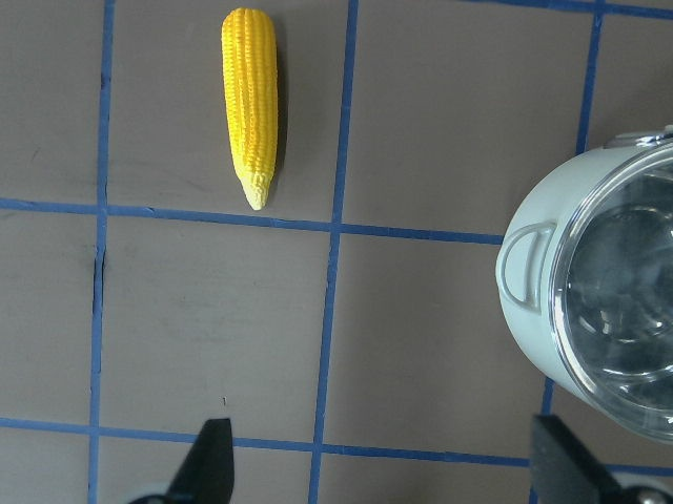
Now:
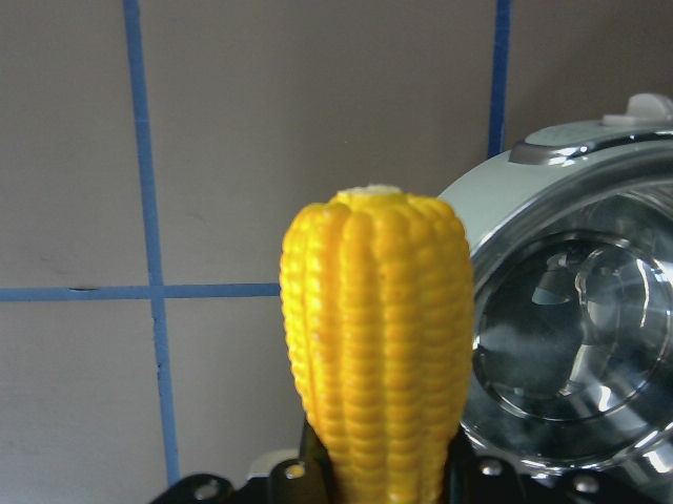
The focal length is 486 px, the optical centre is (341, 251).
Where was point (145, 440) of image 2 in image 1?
[299, 336]
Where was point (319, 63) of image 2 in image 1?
[462, 80]
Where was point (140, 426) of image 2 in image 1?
[297, 324]
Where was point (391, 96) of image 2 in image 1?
[506, 106]
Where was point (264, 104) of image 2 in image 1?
[422, 102]
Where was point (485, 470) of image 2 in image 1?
on the gripper
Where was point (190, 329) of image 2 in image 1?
[347, 253]
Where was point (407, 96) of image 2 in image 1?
[517, 107]
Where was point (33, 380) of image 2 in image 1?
[226, 281]
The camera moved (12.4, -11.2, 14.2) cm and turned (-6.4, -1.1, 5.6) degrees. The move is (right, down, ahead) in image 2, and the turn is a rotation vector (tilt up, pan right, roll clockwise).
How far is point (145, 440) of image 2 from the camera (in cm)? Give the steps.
Same point in image 1: (299, 336)
Lens distortion: small
Without the rotation = (299, 336) rotated by (6.4, 1.1, -5.6) degrees = (315, 284)
Parallax in x = 315 - 145 = 170 px
Pixels from centre = 315 - 341 = -26 px
Depth = (focal length · move right - pixels from centre · move ahead) / parallax = (486 · 12.4 - (-26) · 14.2) / 170 = (6026.4 - (-369.2)) / 170 = 6395.6 / 170 = 37.6 cm
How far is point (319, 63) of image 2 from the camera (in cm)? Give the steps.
Same point in image 1: (462, 80)
Lens distortion: small
Without the rotation = (462, 80) rotated by (6.4, 1.1, -5.6) degrees = (457, 3)
Parallax in x = 457 - 319 = 138 px
Pixels from centre = 457 - 341 = 116 px
Depth = (focal length · move right - pixels from centre · move ahead) / parallax = (486 · 12.4 - 116 · 14.2) / 138 = (6026.4 - 1647.2) / 138 = 4379.2 / 138 = 31.7 cm
